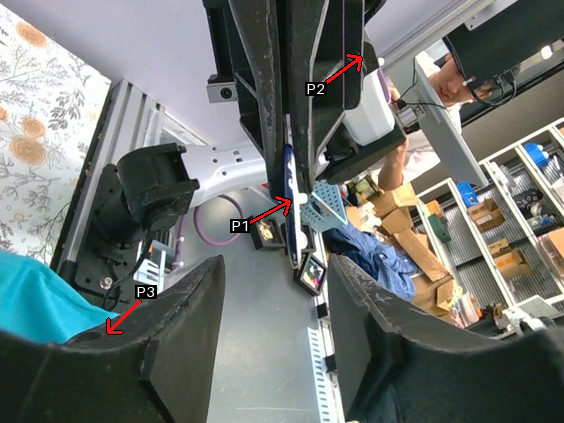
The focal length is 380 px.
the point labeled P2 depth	0.18 m
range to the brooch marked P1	0.13 m
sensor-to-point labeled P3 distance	0.07 m
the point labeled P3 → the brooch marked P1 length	0.07 m
